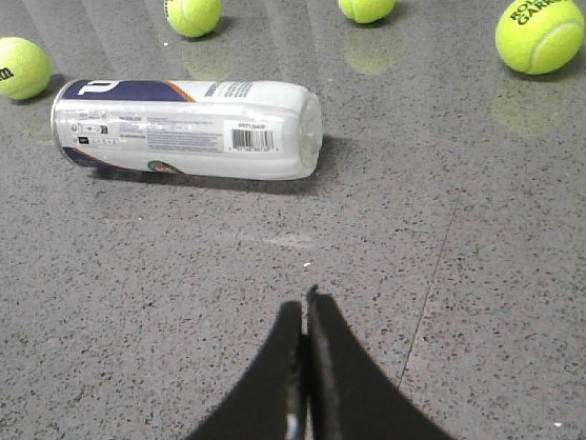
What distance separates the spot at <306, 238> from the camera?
34.3 centimetres
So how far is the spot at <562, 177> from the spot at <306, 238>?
17.3 centimetres
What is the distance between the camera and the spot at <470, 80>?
44.1 centimetres
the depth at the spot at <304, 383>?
8.6 centimetres
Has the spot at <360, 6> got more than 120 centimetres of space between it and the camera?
No
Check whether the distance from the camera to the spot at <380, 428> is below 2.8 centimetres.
No
